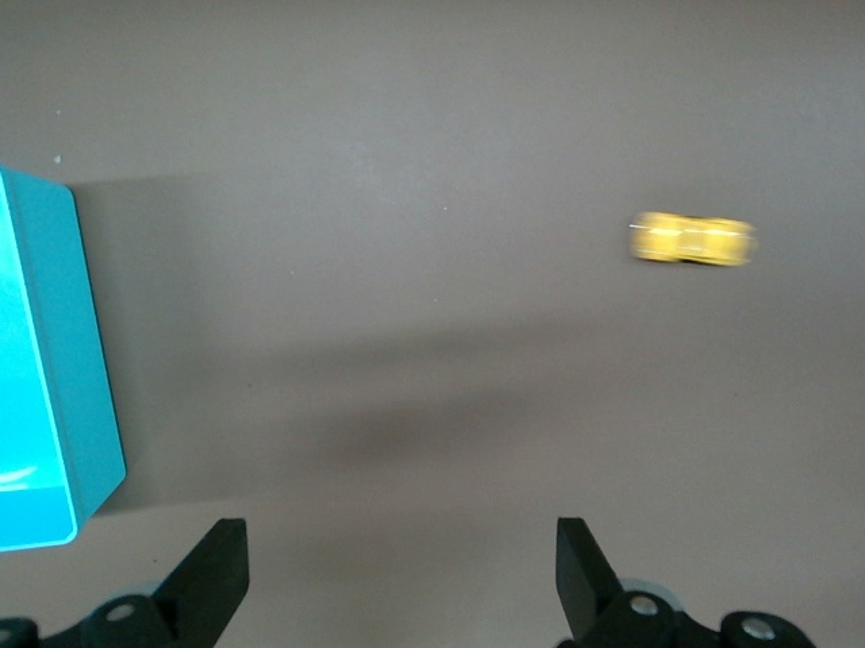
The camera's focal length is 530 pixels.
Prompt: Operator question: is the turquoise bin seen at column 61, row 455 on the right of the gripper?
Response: no

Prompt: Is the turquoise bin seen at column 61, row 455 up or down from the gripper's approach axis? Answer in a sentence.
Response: In the end effector's frame, pointing straight at the turquoise bin seen at column 61, row 455 requires the gripper to move down.

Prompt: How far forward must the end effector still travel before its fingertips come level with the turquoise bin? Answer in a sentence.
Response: To be level with the turquoise bin, the gripper must still advance 26.6 centimeters.

